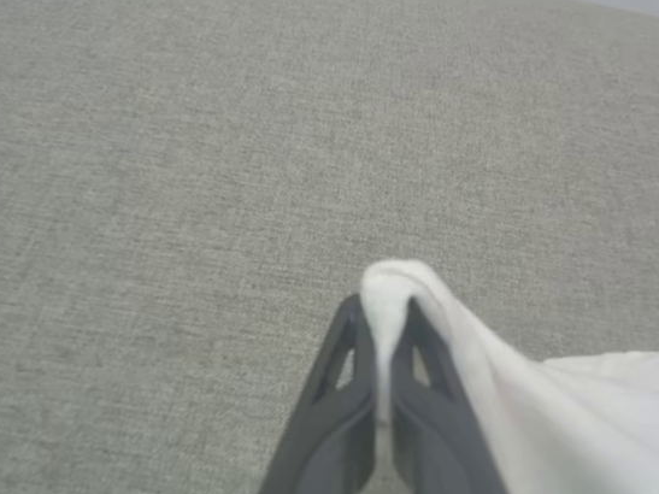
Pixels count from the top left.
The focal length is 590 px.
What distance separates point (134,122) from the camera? Close to 221mm.
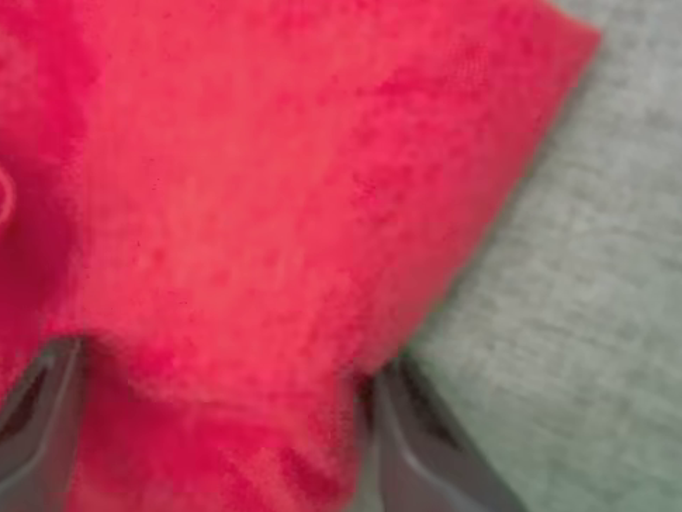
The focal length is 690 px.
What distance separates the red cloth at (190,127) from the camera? Close to 100mm.
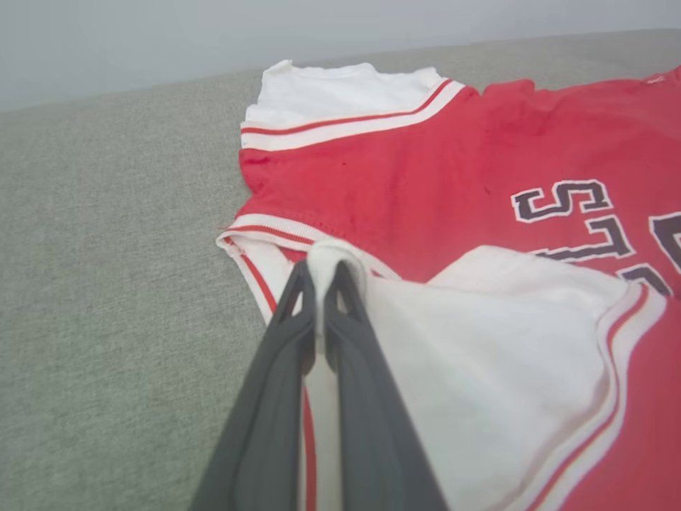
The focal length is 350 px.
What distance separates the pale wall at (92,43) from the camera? Close to 366mm.
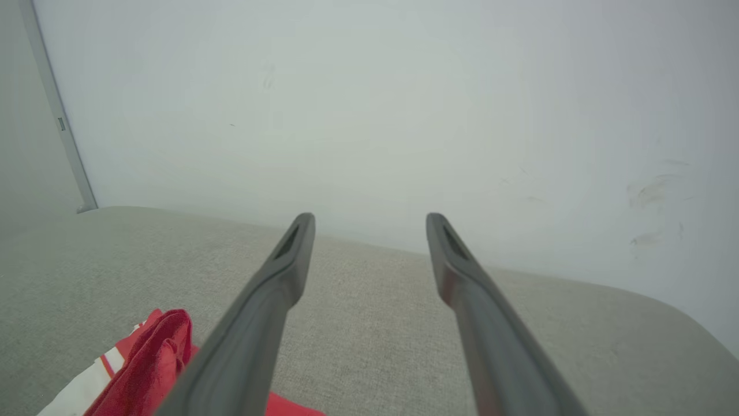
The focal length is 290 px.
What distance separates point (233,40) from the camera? Close to 588mm.
